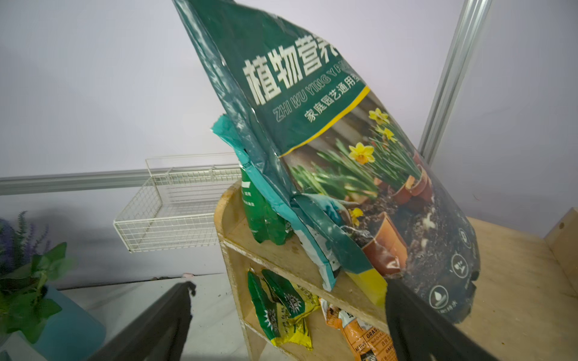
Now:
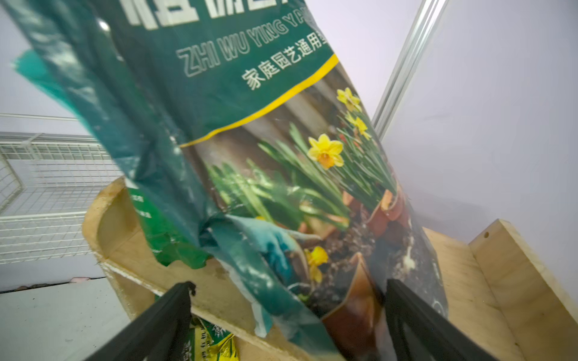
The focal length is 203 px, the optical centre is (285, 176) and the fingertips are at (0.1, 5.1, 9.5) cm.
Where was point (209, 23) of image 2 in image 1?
[286, 91]
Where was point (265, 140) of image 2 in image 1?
[321, 150]
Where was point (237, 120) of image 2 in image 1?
[303, 140]
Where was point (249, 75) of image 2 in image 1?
[308, 113]
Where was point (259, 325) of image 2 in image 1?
[325, 282]
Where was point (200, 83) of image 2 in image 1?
[283, 123]
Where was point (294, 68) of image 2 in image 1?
[336, 103]
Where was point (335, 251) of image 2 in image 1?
[368, 210]
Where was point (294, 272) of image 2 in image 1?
[342, 219]
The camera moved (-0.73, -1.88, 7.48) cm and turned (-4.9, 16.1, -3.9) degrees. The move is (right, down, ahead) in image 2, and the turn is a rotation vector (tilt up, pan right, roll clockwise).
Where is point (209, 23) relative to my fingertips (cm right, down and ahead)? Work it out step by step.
Match in image 1: (286, 91)
Lens distortion: small
Corrected for the turn = (286, 91) rotated by (4.9, -16.1, 3.9) degrees = (233, 64)
Disparity in y = 64 - 23 = 41 px
Pixels from centre = 64 - 176 = -112 px
Depth = (focal length * move down - pixels from centre * move ahead) / disparity = (203 * (-1.88) - (-112) * 7.48) / 41 = (-381.64 - (-837.76)) / 41 = 456.12 / 41 = 11.1 cm
Right of the camera ~ -4.2 cm
Down from the camera ~ -7.8 cm
Offset = (right, down, depth) - fingertips = (-4.2, -7.8, 11.1) - (0.1, 5.1, 9.5) = (-4.3, -12.9, 1.6) cm
Between the fingers? no
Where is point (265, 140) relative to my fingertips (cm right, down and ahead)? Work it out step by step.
Match in image 1: (321, 150)
Lens distortion: small
Corrected for the turn = (321, 150) rotated by (4.9, -16.1, 3.9) degrees = (266, 133)
Disparity in y = 133 - 140 = -7 px, too small to triangulate
Depth ~ 10.8 cm
Right of the camera = (x - centre x) * depth / focal length = (265 - 285) * 10.8 / 203 = -1.1 cm
Down from the camera = (y - centre y) * depth / focal length = (140 - 176) * 10.8 / 203 = -1.9 cm
Offset = (right, down, depth) - fingertips = (-1.1, -1.9, 10.8) - (0.1, 5.1, 9.5) = (-1.2, -7.0, 1.3) cm
Between the fingers? no
